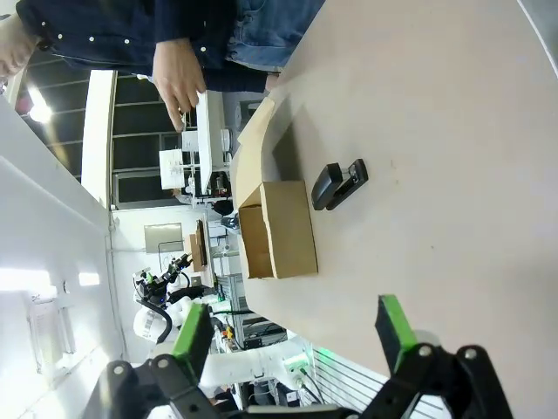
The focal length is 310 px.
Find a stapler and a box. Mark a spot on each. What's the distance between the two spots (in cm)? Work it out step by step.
Stapler: at (336, 183), depth ≈ 40.7 cm
Box: at (275, 226), depth ≈ 57.0 cm
Difference in the image plane ≈ 10.1 cm
Depth difference = 57.0 − 40.7 = 16.3 cm
Straight-line distance = √(difference in the image plane² + depth difference²) = √(10.1² + 16.3²) = 19.2 cm
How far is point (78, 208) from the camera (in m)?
3.932
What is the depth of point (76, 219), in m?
3.827
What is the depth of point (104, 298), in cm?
476.7
